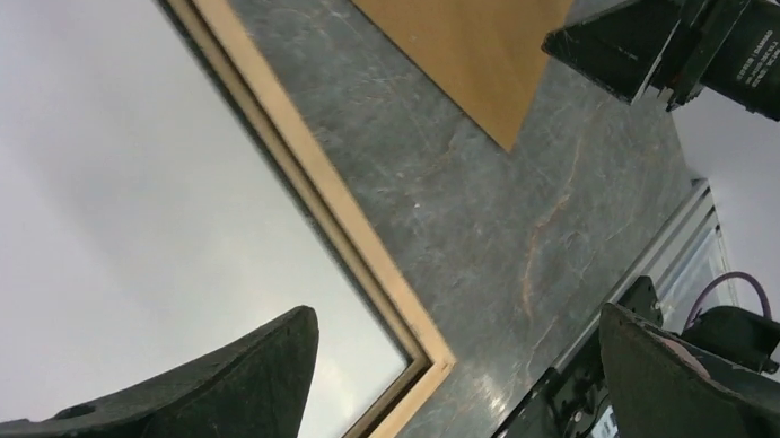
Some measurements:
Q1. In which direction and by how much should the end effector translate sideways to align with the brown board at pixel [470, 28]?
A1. 0.9 cm right

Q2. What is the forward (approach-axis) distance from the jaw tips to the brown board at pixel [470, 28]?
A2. 29.0 cm

